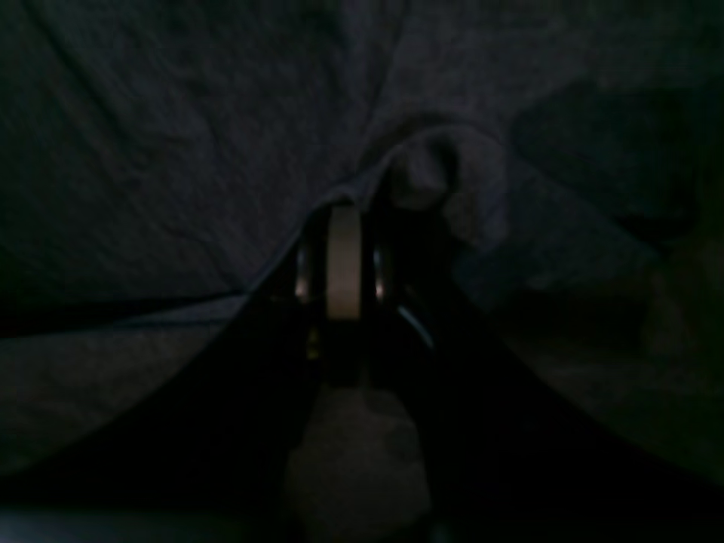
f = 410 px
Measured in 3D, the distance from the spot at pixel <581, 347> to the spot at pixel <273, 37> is 11.7 centimetres.
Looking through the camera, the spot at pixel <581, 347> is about 11.2 centimetres away.
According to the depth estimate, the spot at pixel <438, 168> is 10.1 centimetres from the camera.
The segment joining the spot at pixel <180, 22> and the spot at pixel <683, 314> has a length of 15.4 centimetres.
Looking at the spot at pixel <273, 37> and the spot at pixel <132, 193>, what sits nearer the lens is the spot at pixel <273, 37>.
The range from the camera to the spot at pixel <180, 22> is 11.5 centimetres.
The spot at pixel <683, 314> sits 10.2 centimetres from the camera.
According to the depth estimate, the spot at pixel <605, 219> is 9.7 centimetres from the camera.
